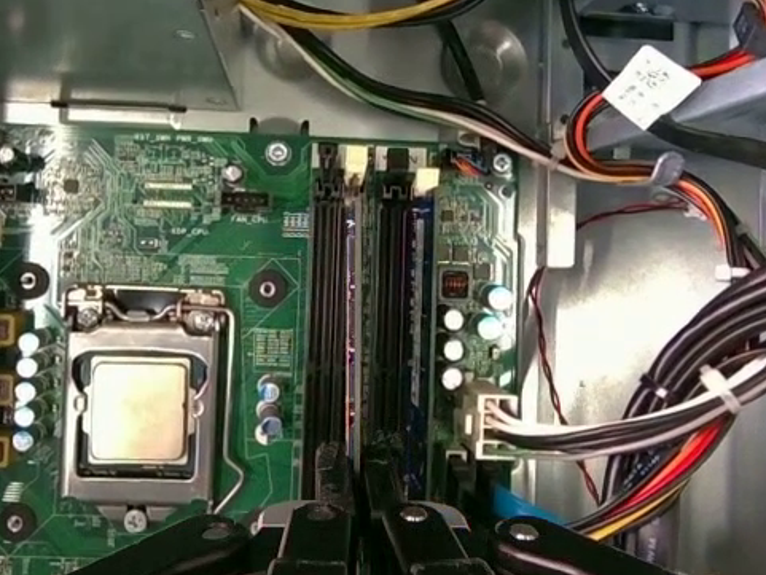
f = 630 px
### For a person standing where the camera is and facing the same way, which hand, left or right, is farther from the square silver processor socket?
Right.

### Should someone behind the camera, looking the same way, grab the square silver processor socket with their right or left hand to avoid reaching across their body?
Left.

